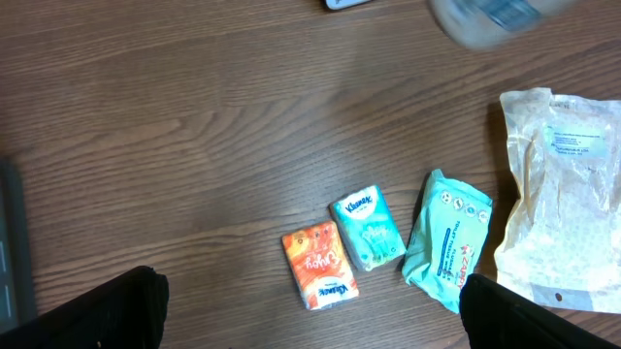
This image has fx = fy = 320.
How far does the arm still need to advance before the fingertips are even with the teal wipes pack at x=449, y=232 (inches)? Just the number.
7.3
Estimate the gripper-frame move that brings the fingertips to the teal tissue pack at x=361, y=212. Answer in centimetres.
right by 4.7, down by 9.3, forward by 18.5
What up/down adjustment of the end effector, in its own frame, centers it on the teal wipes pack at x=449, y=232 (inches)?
down by 4.6
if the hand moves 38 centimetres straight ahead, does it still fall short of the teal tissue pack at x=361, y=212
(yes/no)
no
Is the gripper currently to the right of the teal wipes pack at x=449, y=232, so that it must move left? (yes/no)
no
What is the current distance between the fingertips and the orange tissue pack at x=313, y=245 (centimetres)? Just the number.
20.0
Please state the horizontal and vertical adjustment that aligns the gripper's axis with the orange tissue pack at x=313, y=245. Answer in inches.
right by 0.1, down by 4.5
